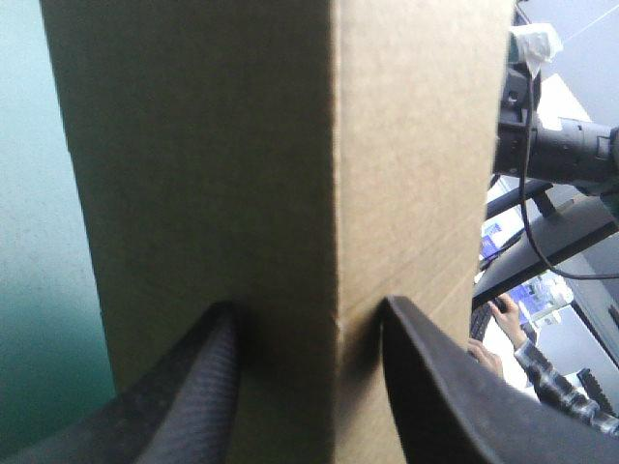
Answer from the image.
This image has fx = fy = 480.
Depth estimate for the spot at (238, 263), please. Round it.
0.11 m
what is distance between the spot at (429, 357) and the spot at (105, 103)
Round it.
0.10 m
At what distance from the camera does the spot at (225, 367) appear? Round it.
0.10 m
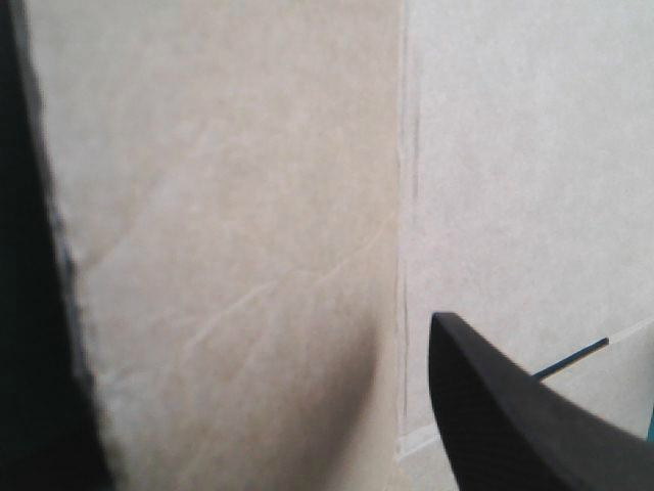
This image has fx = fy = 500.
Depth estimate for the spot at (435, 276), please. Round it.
0.17 m
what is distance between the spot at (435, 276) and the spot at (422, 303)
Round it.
0.01 m
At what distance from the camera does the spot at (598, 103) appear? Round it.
0.19 m
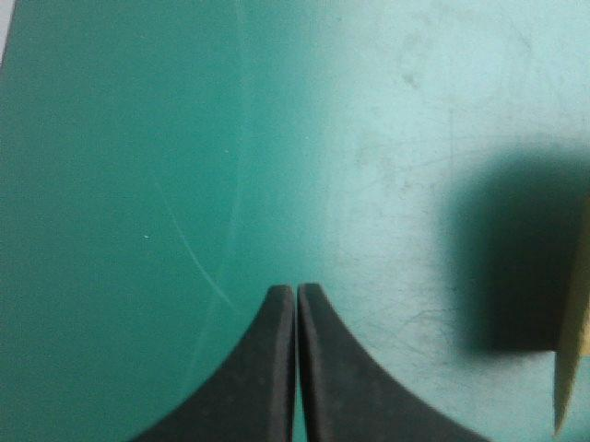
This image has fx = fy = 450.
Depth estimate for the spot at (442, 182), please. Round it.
0.32 m
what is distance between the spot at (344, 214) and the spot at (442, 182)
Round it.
0.07 m
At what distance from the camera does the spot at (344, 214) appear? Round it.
0.32 m
